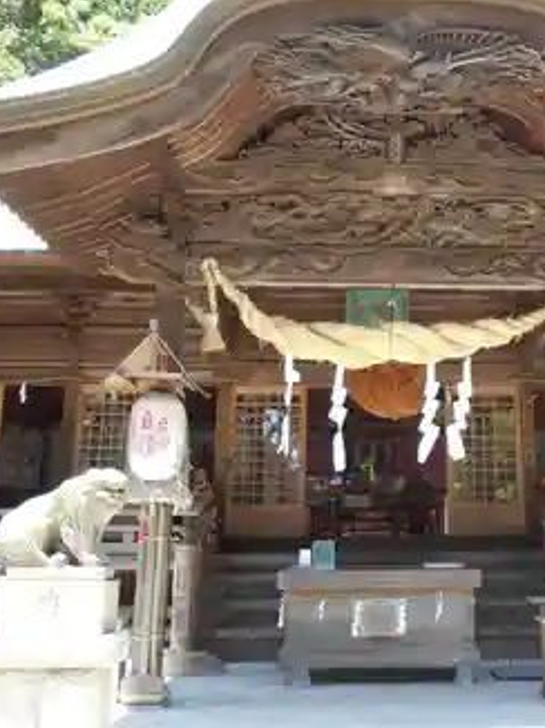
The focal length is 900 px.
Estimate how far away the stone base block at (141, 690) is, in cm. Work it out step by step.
Endpoints: (120, 690), (169, 690)
Physical size ≈ 37.3 cm
Apparent size = 169 - 120 = 49 px
Distance from the camera = focal length × physical size / apparent size = 900 × 37.3 / 49 = 685.1 cm
